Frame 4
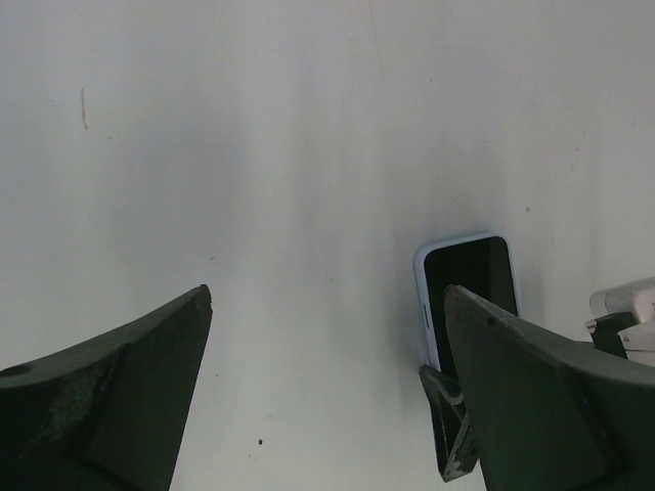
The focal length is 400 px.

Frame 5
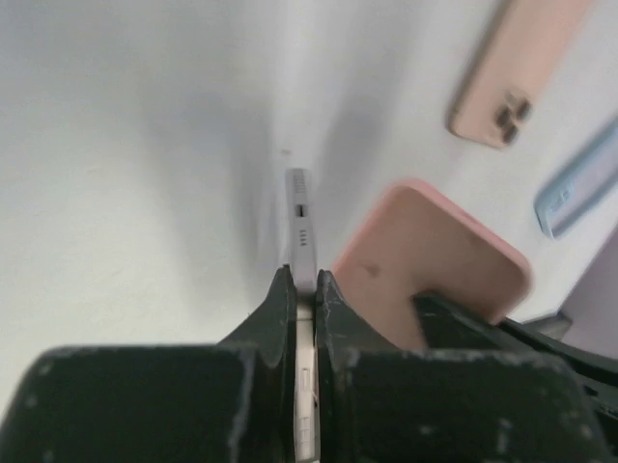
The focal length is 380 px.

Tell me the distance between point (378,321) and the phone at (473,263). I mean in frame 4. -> 92 mm
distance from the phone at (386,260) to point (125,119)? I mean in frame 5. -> 155 mm
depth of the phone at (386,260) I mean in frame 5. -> 213 mm
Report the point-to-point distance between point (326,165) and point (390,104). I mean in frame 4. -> 68 mm
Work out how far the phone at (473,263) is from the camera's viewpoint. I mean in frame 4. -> 326 mm
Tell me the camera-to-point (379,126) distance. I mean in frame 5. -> 255 mm
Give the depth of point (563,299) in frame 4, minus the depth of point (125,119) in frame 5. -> 168 mm
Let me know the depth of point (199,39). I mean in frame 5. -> 180 mm
